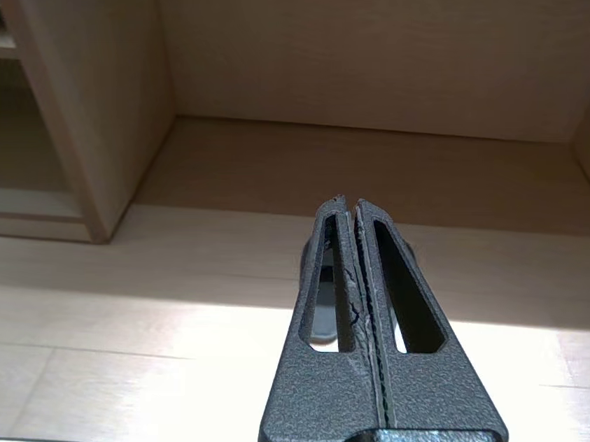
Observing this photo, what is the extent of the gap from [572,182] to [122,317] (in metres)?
1.145

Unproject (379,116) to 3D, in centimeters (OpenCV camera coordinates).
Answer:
(24.2, -30.0, 128.6)

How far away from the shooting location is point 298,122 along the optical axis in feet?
4.365

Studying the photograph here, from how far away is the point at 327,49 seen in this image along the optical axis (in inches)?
46.29

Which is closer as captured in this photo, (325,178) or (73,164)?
(73,164)

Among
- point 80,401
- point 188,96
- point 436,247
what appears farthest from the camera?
point 188,96

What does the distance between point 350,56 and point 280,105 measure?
24.2 cm

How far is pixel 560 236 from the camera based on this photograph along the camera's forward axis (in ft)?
3.340

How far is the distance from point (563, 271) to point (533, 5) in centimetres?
62.9

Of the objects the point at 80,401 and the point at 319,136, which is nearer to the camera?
the point at 80,401

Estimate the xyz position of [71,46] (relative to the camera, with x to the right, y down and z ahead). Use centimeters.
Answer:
(-37.8, -29.6, 78.3)

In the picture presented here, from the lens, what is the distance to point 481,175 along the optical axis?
1178 millimetres

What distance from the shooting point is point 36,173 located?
1.041 meters

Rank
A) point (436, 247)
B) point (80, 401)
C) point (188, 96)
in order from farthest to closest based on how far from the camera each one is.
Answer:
point (188, 96)
point (436, 247)
point (80, 401)

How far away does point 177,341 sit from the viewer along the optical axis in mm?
822

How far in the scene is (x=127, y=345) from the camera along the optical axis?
2.682ft

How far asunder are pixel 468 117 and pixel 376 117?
26.0cm

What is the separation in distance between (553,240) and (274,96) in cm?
81.3

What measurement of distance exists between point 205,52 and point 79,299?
0.711 meters

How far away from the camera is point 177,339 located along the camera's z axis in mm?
825

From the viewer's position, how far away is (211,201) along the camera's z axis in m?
1.092

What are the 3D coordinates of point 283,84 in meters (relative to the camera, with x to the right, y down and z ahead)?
(-0.031, -0.378, 1.253)
